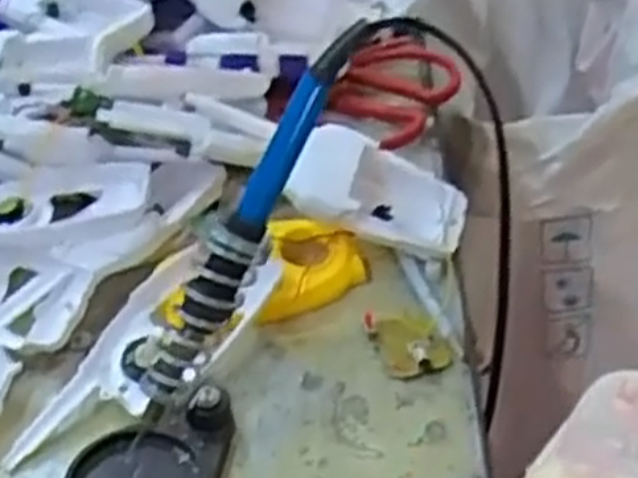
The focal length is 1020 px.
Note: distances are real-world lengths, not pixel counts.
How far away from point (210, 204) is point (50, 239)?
0.101 m

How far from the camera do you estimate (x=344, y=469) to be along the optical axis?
0.464m

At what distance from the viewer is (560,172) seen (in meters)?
0.817

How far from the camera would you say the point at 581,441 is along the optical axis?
1.029ft

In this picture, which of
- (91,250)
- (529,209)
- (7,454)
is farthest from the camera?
(529,209)

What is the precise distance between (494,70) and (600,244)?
28.0cm

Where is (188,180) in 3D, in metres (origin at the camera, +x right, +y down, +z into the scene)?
(-0.076, -0.034, 0.587)

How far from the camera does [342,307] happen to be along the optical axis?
21.66 inches

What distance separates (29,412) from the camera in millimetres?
510

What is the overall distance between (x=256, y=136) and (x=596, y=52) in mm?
562

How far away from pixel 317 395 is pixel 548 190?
37.1 centimetres

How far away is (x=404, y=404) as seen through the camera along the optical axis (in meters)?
0.496

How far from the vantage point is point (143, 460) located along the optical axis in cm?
46.7

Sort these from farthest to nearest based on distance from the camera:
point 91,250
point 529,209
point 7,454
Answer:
point 529,209 > point 91,250 > point 7,454

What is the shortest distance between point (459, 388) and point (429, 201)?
0.118 m

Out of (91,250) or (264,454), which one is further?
(91,250)

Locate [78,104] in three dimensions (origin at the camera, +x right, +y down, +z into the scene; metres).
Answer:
(-0.144, -0.080, 0.598)

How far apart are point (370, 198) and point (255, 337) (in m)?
0.103

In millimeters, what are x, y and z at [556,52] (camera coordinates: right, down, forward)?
(244, -193, 1097)

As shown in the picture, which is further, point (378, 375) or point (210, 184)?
point (210, 184)

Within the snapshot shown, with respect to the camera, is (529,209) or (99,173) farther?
(529,209)

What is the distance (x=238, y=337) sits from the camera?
0.530m

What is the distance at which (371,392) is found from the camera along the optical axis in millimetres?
501
